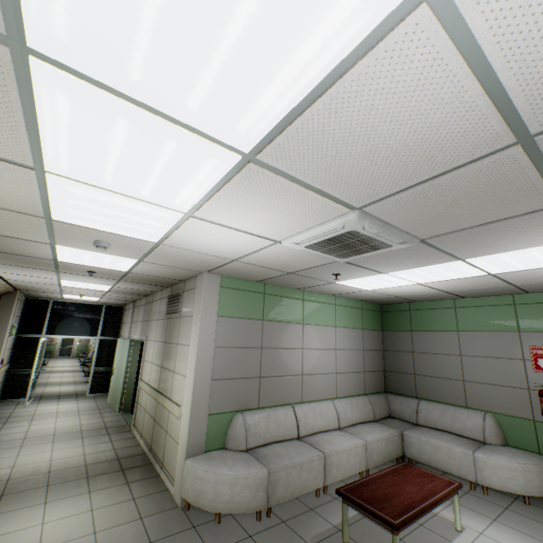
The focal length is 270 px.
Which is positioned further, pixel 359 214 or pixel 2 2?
pixel 359 214

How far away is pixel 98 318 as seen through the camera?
1022 centimetres

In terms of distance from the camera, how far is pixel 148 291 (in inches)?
269

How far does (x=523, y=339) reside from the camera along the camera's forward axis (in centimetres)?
494

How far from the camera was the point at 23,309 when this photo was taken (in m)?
9.00

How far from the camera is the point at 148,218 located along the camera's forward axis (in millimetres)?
2471

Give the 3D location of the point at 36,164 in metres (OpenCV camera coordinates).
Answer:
(-1.52, -0.69, 1.75)

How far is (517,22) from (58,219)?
3.31 meters

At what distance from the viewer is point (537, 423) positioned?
4.62 meters

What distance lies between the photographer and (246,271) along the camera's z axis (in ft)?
14.0

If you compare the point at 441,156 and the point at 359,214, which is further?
the point at 359,214

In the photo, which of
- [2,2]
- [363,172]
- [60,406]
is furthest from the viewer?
[60,406]

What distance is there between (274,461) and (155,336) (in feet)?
12.8

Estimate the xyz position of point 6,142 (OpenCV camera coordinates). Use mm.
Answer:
(-1504, -729, 1540)

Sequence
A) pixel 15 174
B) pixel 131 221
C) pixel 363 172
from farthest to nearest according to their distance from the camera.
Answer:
pixel 131 221 > pixel 15 174 > pixel 363 172

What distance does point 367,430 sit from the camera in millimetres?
5258

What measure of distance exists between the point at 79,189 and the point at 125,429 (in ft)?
21.8

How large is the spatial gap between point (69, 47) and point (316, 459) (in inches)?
197

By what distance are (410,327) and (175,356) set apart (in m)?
5.41

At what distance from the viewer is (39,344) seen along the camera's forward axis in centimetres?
840

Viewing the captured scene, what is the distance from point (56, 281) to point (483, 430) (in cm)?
905

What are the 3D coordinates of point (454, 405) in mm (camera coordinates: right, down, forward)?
(3783, 2782, 5617)

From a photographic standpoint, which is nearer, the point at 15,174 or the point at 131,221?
the point at 15,174
